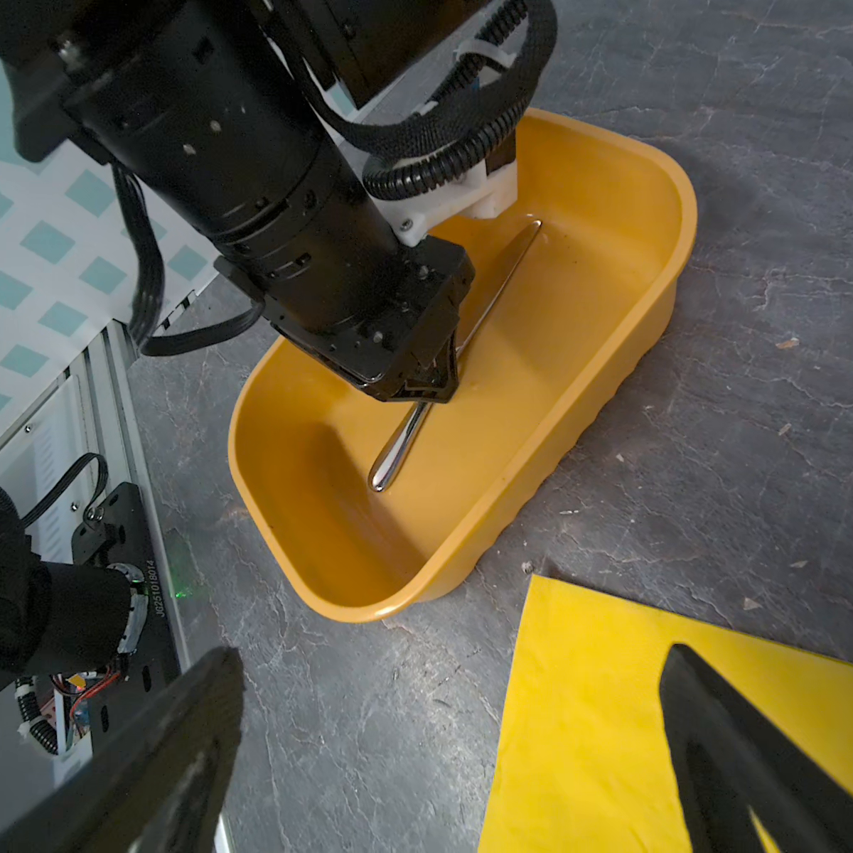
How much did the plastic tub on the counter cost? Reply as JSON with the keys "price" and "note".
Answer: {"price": null, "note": "The photo doesn't show what the tub cost."}
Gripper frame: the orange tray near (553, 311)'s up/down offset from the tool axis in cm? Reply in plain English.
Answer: Looks like 0.9cm up.
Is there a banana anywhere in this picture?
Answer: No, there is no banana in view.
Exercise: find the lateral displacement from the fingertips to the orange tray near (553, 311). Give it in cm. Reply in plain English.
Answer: My estimate is 6.4cm to the right.
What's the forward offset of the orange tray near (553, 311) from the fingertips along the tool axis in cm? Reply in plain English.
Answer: 21.1cm ahead.
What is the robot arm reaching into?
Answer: A yellow-orange plastic tub
